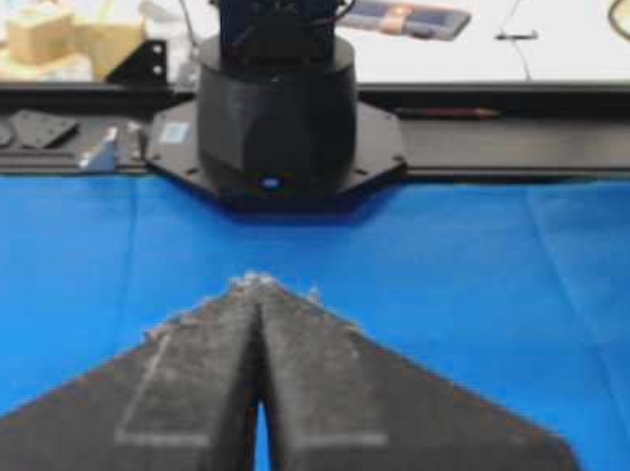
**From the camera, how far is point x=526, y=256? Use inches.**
29.1

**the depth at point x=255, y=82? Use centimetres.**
77.8

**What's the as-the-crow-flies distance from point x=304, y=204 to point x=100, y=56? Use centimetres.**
190.8

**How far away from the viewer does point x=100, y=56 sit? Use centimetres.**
257.2

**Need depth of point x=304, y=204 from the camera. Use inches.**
30.7

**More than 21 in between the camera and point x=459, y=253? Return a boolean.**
true

